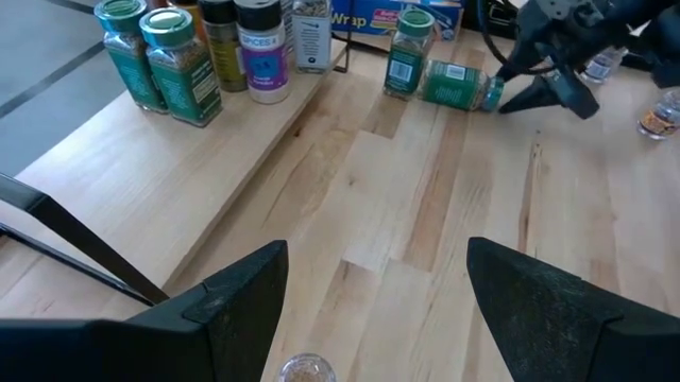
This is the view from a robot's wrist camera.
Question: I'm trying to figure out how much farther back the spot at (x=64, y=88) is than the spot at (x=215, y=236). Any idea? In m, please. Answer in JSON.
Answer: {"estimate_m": 1.363}

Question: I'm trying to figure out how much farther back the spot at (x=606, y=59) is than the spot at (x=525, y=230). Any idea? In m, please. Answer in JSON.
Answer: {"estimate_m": 0.146}

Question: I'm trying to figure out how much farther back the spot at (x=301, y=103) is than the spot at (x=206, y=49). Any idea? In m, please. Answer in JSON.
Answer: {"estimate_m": 0.071}

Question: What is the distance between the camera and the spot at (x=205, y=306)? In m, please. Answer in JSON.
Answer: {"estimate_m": 0.064}

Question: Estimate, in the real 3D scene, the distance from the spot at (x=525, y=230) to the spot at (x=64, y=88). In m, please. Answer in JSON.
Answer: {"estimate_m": 2.160}

